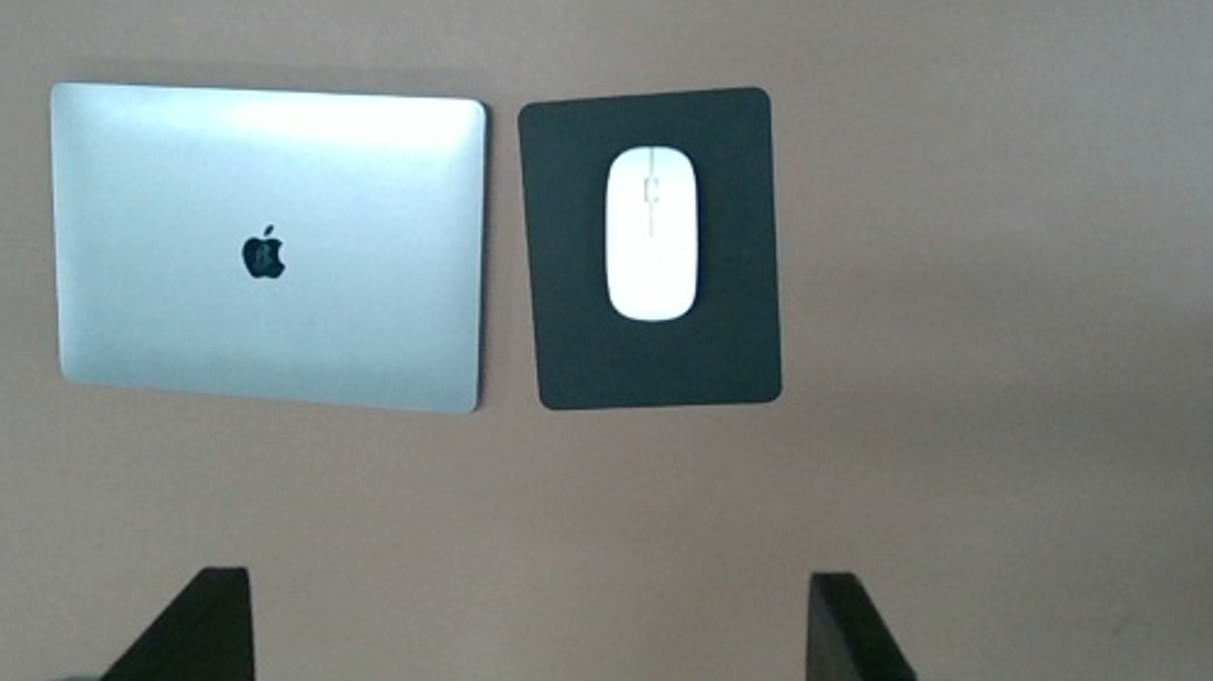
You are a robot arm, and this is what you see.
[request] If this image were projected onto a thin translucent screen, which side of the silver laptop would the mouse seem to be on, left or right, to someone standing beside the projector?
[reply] right
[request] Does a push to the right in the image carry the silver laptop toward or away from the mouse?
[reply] toward
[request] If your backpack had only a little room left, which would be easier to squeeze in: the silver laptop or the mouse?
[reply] the mouse
